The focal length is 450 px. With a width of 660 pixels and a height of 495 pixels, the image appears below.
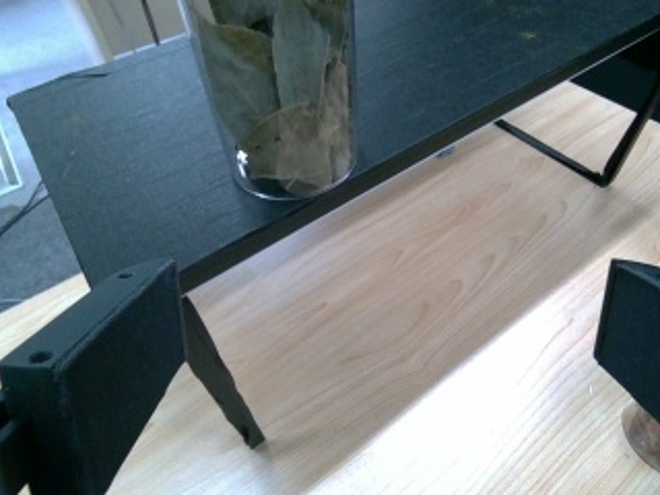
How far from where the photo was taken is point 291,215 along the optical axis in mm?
213

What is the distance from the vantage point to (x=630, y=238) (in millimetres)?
466

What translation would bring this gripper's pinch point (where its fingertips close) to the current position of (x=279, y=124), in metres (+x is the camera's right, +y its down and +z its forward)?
(-0.036, -0.060, 0.078)

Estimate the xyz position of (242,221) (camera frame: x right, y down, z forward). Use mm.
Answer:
(-40, -12, 209)

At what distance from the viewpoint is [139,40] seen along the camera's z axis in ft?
4.873

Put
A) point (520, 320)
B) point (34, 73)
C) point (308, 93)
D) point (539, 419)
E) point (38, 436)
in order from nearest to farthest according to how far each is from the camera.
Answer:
1. point (38, 436)
2. point (308, 93)
3. point (539, 419)
4. point (520, 320)
5. point (34, 73)

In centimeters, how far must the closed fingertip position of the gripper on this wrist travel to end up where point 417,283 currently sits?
34.7

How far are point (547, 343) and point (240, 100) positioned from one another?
13.77 inches

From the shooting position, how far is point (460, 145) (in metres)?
0.586

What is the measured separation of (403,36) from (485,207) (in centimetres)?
25.7

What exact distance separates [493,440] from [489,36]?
30.6cm

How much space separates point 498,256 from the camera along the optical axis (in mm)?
464

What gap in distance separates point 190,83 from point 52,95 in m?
0.091

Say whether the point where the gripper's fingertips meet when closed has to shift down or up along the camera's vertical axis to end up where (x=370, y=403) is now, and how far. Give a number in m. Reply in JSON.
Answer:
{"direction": "down", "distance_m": 0.125}

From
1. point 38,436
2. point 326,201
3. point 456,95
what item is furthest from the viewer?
point 456,95

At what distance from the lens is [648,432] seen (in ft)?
1.048

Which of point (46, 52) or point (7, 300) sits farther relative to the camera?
point (46, 52)

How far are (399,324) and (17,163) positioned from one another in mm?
1836

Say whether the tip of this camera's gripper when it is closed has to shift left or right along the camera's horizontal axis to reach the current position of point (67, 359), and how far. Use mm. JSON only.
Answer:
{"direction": "left", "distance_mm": 49}

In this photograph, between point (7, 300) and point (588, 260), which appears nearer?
point (588, 260)

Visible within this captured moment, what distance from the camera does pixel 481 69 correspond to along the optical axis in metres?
0.279

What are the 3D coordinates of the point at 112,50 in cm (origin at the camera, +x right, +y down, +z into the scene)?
(-69.6, -63.2, 145.9)

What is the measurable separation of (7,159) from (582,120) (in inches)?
76.75

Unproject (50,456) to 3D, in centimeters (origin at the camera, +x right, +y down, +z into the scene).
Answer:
(-3.8, 2.9, 6.2)

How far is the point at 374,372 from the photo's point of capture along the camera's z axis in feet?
1.297

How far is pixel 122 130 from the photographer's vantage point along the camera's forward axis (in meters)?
0.266

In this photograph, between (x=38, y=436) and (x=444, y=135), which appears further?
(x=444, y=135)
